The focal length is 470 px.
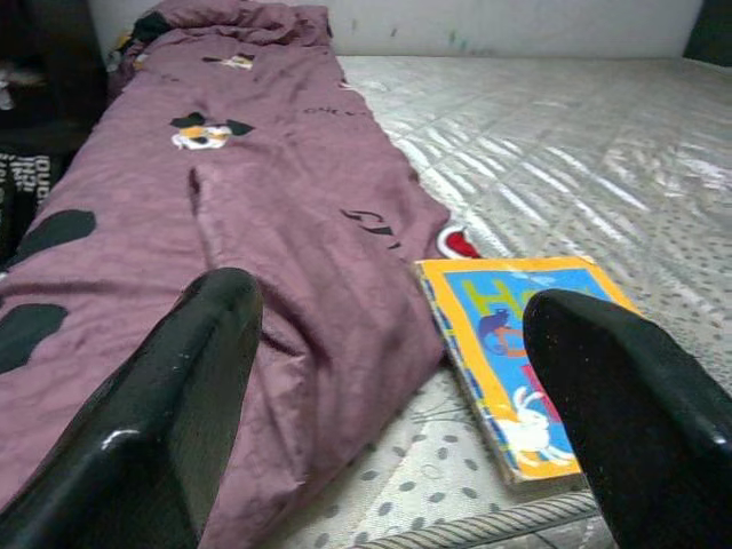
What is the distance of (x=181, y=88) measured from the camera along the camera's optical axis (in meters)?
0.812

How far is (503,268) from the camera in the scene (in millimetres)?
385

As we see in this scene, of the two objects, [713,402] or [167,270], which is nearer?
[713,402]

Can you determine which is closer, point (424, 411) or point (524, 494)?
point (524, 494)

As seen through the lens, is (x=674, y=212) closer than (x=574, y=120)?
Yes

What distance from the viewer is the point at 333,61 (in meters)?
1.101

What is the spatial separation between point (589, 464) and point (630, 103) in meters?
1.157

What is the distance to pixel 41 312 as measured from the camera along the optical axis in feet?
1.043

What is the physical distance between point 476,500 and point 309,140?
1.711ft

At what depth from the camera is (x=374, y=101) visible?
3.012 feet

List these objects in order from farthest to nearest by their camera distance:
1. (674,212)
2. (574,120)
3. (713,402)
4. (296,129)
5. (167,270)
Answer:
(574,120) → (296,129) → (674,212) → (167,270) → (713,402)

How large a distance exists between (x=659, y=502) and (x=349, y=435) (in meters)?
0.171

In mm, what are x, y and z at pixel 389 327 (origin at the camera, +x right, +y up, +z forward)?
(12, -30, 257)

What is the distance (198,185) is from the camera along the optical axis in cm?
25.0

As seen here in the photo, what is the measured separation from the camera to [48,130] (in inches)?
36.25

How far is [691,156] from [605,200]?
0.951 feet

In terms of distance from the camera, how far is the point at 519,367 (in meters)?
0.295

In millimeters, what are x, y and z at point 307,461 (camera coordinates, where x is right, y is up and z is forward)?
(-25, -76, 189)

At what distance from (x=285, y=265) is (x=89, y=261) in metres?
0.224

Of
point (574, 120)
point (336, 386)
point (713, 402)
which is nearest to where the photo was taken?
point (713, 402)

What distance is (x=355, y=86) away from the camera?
101.2 cm

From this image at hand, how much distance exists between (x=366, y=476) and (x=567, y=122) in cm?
80.8

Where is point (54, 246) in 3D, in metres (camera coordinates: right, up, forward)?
(-0.270, 0.023, 0.400)
